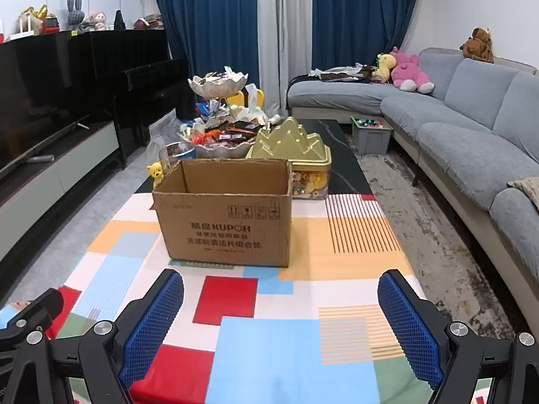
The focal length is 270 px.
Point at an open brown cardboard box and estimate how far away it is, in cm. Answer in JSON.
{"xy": [228, 214], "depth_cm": 43.2}
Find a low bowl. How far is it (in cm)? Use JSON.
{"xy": [223, 143], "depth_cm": 76.8}
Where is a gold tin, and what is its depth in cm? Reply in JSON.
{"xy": [292, 148], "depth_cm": 64.1}
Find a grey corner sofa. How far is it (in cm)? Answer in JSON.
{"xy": [511, 136], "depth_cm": 113.9}
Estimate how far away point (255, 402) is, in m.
0.274
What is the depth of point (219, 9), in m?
2.318
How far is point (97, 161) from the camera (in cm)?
153.5
